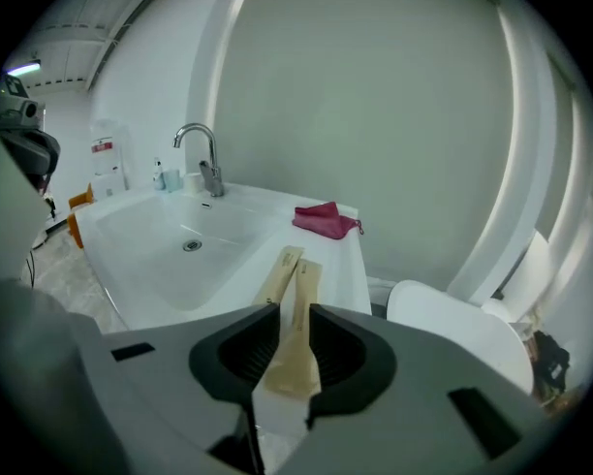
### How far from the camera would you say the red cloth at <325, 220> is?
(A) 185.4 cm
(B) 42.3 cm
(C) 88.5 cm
(B) 42.3 cm

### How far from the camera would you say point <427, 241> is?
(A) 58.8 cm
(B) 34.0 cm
(A) 58.8 cm

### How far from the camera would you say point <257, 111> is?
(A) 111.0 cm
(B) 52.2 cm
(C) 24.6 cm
(B) 52.2 cm

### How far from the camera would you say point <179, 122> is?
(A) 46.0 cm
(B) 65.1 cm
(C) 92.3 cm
(A) 46.0 cm

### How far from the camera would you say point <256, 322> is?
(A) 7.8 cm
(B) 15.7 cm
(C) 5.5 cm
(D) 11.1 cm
(A) 7.8 cm

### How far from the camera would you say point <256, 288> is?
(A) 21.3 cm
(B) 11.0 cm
(A) 21.3 cm

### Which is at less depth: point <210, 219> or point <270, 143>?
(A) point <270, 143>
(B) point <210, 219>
(B) point <210, 219>

